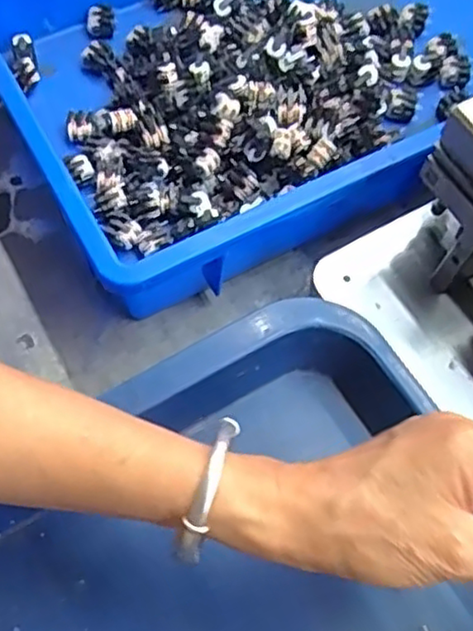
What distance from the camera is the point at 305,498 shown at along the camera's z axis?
0.786 ft

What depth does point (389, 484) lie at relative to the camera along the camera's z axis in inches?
9.20

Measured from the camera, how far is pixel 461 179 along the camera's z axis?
35.4 cm

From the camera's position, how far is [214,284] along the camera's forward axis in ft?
1.36

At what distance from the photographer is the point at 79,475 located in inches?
9.44

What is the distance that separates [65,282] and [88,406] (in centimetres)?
19.5

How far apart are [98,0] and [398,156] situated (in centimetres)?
27.9

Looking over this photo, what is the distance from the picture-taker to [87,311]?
42.9 centimetres

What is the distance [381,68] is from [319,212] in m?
0.16

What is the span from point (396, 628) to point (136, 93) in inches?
14.86

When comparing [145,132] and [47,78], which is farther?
[47,78]

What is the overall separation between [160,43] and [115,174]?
0.10m

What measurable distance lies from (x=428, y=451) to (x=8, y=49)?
17.26 inches

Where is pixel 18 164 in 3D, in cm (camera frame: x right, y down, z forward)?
(-15.7, -10.6, 47.8)

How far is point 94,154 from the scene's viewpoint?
1.536 feet

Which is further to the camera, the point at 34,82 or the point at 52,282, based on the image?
the point at 34,82

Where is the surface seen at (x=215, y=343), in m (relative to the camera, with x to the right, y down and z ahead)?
(-0.012, 0.016, 0.347)

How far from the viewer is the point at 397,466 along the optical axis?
0.776 ft

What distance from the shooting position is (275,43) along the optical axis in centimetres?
48.1

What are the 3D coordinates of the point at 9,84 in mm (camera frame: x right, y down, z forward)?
(-138, -137, 408)
